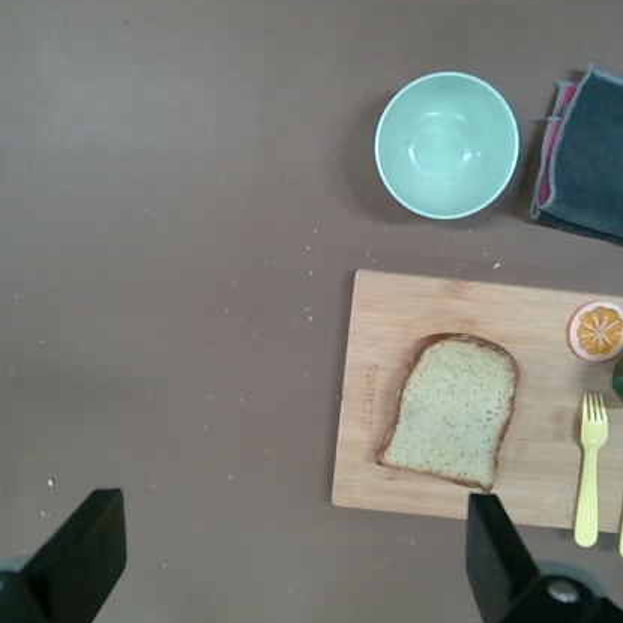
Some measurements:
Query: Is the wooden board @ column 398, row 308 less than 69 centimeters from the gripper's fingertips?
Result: yes
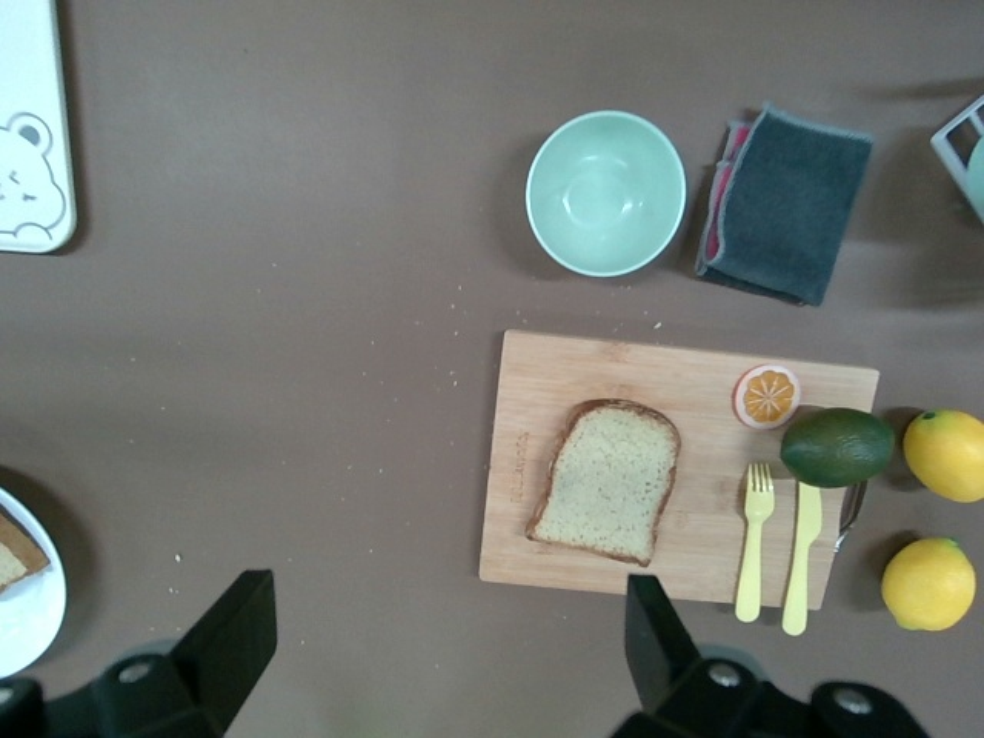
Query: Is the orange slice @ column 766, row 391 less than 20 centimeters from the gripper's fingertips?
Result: no
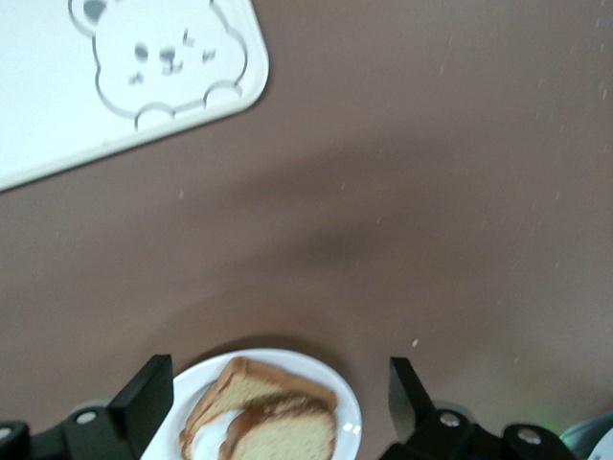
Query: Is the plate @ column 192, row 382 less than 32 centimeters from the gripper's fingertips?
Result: yes
